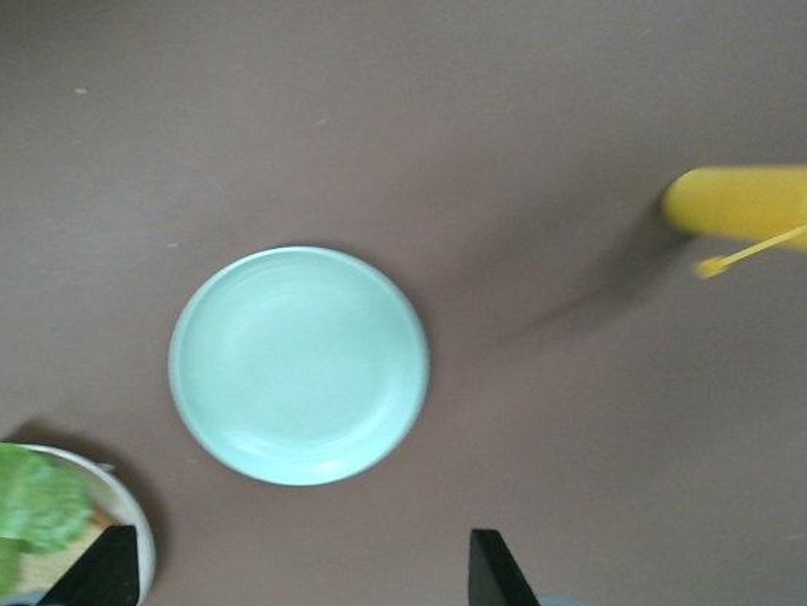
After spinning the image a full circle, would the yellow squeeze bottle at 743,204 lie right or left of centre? Right
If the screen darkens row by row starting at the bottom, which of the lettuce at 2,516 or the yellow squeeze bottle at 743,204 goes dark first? The lettuce
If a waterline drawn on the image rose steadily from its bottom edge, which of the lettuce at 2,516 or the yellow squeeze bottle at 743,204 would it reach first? The lettuce
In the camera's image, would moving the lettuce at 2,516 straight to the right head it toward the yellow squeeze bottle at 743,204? Yes
